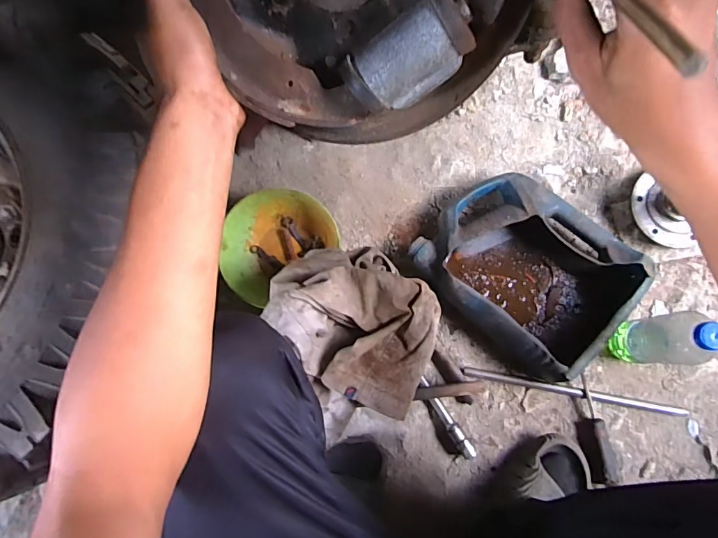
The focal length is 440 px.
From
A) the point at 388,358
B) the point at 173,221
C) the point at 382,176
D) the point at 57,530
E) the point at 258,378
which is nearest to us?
the point at 57,530

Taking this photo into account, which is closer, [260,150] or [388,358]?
[388,358]

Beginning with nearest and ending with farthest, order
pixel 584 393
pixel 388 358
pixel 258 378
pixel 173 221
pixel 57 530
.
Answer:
1. pixel 57 530
2. pixel 173 221
3. pixel 258 378
4. pixel 388 358
5. pixel 584 393

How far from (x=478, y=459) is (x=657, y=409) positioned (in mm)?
274

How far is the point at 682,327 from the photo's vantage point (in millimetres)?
488

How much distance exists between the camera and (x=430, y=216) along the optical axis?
76.3cm

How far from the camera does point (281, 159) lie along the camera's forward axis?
2.678 feet

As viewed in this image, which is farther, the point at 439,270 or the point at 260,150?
the point at 260,150

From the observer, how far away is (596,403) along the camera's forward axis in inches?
25.28

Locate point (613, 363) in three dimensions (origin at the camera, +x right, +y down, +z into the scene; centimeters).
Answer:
(40.1, 14.8, 66.0)

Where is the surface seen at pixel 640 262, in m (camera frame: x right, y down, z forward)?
(0.412, -0.009, 0.615)

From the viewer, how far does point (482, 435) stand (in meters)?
0.658

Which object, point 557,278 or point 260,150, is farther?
point 260,150

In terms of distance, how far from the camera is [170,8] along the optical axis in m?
0.297

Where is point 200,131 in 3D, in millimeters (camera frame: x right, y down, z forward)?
(-108, -94, 312)

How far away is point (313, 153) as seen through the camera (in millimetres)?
808

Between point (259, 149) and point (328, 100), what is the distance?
1.694 ft

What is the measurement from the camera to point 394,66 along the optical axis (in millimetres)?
295

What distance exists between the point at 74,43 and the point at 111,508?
0.578 metres

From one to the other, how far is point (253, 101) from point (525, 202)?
0.468 metres

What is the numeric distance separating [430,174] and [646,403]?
1.641 ft

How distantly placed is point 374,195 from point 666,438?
0.598 metres

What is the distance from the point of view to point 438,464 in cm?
66.3
